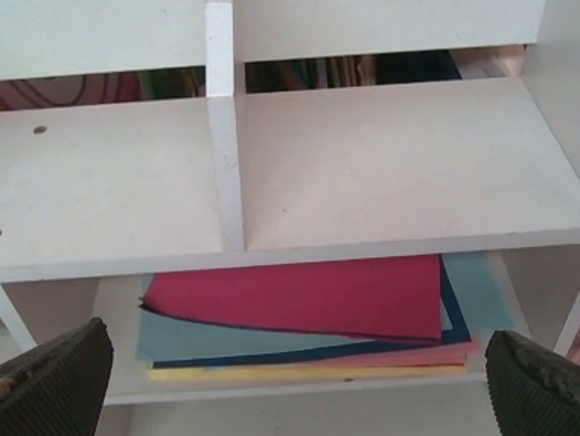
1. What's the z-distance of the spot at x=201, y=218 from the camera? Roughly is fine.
It's roughly 32 centimeters from the lens.
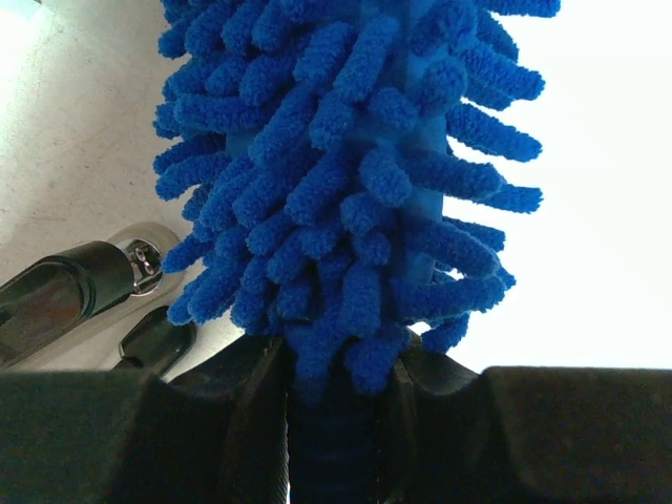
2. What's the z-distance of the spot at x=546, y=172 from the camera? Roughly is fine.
It's roughly 19 centimeters from the lens.
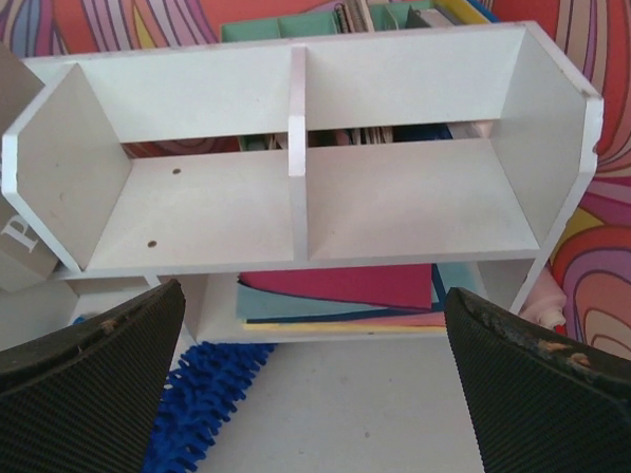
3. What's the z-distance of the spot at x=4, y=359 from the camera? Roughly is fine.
It's roughly 8 centimeters from the lens.
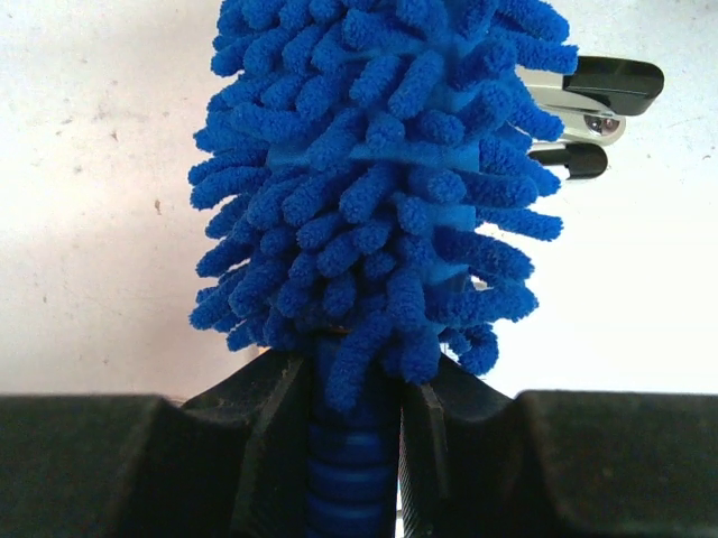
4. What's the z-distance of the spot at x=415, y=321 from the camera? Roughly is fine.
It's roughly 9 centimeters from the lens.
